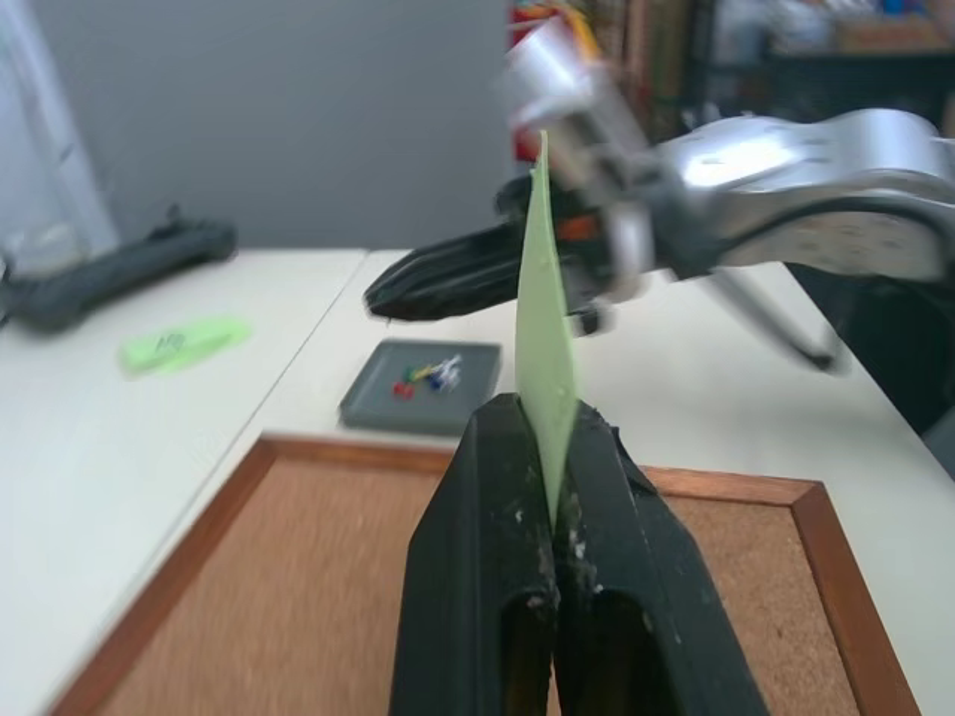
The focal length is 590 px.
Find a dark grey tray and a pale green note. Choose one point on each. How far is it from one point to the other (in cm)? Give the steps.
Dark grey tray: at (369, 403), depth ≈ 37.4 cm
Pale green note: at (552, 409), depth ≈ 7.1 cm
Gap across the image ≈ 7.9 cm
Depth gap = 37.4 − 7.1 = 30.3 cm
Distance = √(gap across the image² + depth gap²) = √(7.9² + 30.3²) = 31.3 cm
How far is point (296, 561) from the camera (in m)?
0.260
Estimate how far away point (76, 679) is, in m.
0.217
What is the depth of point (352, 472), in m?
0.308
